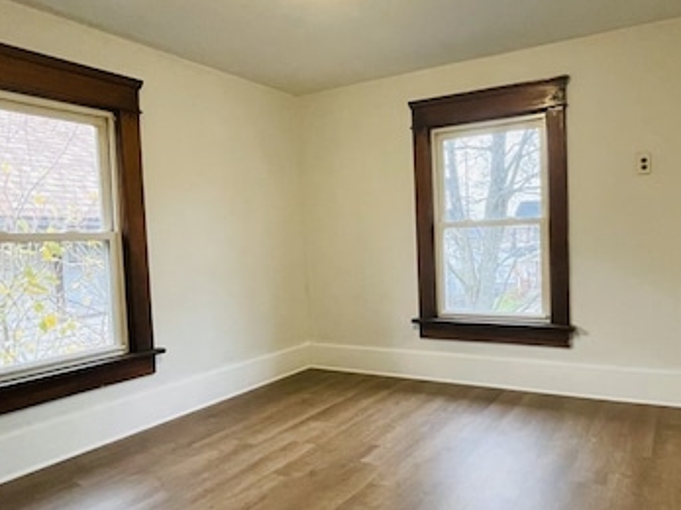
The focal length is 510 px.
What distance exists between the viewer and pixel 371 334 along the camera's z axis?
426cm

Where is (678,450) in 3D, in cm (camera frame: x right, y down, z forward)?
(170, 98, 232)

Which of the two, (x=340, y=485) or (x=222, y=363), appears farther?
(x=222, y=363)

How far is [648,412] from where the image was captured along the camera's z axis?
285 centimetres

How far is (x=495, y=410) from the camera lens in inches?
123

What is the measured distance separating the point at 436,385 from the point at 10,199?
284 cm

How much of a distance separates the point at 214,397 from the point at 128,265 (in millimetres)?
1103

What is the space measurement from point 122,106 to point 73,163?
0.45 m

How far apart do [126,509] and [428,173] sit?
9.16ft

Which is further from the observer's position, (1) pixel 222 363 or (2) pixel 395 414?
(1) pixel 222 363

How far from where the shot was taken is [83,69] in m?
3.10

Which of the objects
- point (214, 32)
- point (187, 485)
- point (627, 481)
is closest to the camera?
point (627, 481)

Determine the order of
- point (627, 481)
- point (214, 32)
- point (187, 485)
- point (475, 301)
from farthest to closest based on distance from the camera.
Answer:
point (475, 301) > point (214, 32) > point (187, 485) > point (627, 481)

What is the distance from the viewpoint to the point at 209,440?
3026mm

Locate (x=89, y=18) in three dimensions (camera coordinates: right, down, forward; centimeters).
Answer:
(-132, -128, 304)

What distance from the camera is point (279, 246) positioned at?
172 inches

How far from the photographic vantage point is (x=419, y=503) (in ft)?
6.86

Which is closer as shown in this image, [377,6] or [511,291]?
[377,6]

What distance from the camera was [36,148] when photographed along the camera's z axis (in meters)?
2.98

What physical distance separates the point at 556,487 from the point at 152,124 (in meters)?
3.09

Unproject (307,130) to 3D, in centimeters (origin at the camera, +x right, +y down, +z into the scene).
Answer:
(-24, -106, 450)

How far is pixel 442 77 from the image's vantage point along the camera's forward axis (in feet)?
12.3

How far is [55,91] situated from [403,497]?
2736mm
